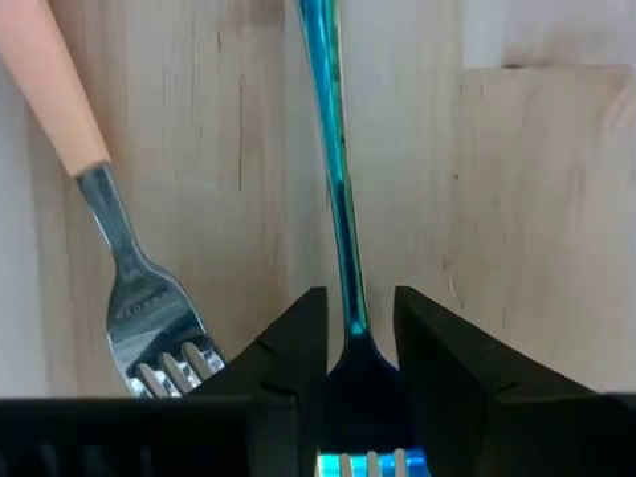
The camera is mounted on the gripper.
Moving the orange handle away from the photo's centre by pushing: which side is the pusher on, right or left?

Right.

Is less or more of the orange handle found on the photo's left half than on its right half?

More.

